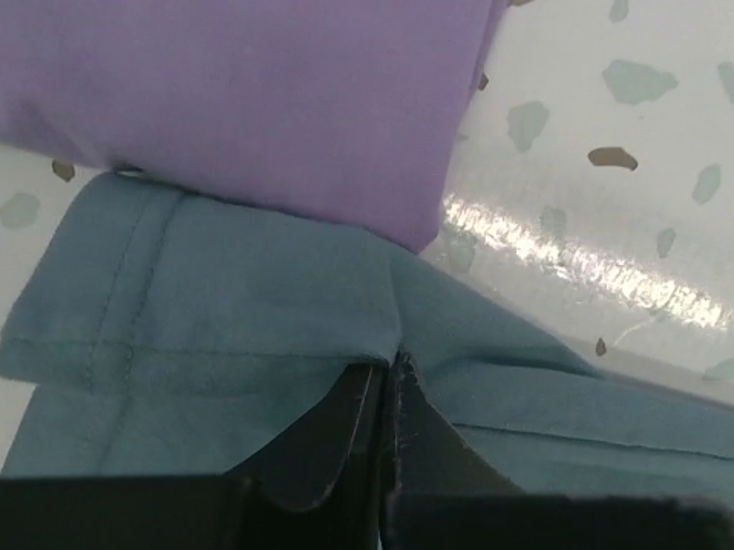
Can you see whether the point at column 397, row 415 or the point at column 671, row 420 is farther from the camera?
point at column 671, row 420
Quick one: depth of the point at column 247, row 153? Give it in inches. Leave out the unit.
5.6
Who's closer to the camera, the point at column 567, row 0 or the point at column 83, row 9?
point at column 83, row 9
How far away from the viewer does the point at column 36, row 408 sit? Give it in inches. Leave out the unit.
6.7
